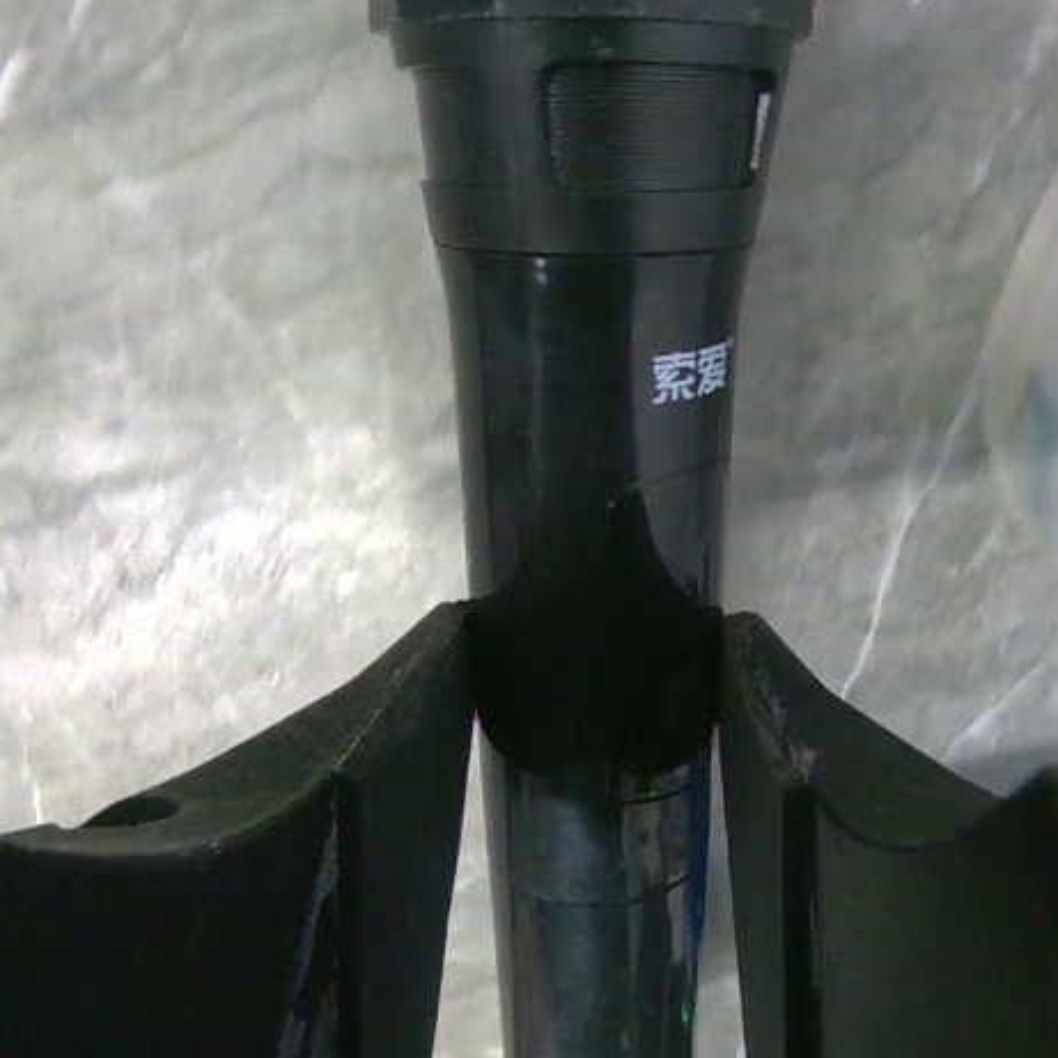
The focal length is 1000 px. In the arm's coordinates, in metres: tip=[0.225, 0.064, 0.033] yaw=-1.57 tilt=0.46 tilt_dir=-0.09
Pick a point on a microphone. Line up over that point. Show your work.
Microphone: at (593, 65)
Where the gripper would land: (603, 627)
Gap right in the picture ≈ 0.000 m
Gap up in the picture ≈ 0.077 m
Picture right, in the arm's axes = (cos(yaw), sin(yaw)) = (cos(-1.57), sin(-1.57)) = (0.001, -1.000)
Picture up, in the arm's axes = (-sin(yaw), cos(yaw)) = (1.000, 0.001)
Move = gap right * picture right + gap up * picture up = 0.000 * (0.001, -1.000) + 0.077 * (1.000, 0.001) = (0.077, 0.000) m
New position = tip + move = (0.225, 0.064) + (0.077, 0.000) = (0.302, 0.064) m
Length of the move = sqrt(0.077^2 + 0.000^2) = 0.077 m
Lined up to begin with (within 0.02 m)? 0.077 >= 0.02, so no
